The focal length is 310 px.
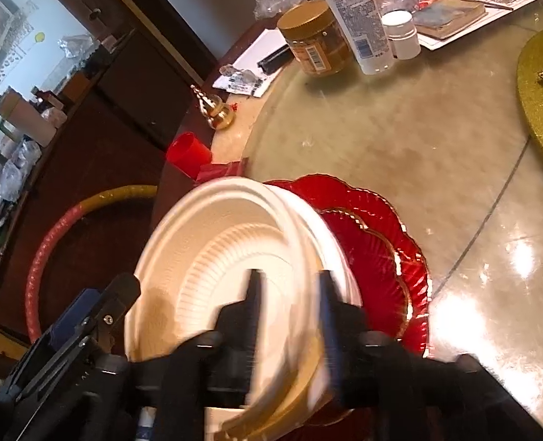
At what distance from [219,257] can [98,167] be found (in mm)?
976

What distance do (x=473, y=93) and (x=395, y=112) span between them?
9.2 cm

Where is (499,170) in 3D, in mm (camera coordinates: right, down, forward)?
(198, -42, 219)

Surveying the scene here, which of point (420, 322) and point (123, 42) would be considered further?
point (123, 42)

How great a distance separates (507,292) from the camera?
0.180 meters

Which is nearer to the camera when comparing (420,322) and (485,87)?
(420,322)

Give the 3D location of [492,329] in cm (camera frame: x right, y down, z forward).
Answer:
(15.6, 8.0, 17.5)

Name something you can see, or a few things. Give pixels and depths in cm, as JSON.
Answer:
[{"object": "red plates", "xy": [374, 249], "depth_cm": 18.9}]

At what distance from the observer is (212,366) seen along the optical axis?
0.073 metres

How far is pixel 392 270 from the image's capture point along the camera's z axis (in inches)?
6.88

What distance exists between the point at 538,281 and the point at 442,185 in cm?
11.9

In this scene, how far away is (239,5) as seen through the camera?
139.9 centimetres

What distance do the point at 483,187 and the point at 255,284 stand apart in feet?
0.727

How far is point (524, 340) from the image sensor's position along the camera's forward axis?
15.7cm

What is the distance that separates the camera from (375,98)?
32.8 cm

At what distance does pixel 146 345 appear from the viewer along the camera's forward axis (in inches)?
6.80

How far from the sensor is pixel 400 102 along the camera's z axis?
12.14 inches

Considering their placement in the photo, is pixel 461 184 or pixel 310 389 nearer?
pixel 310 389
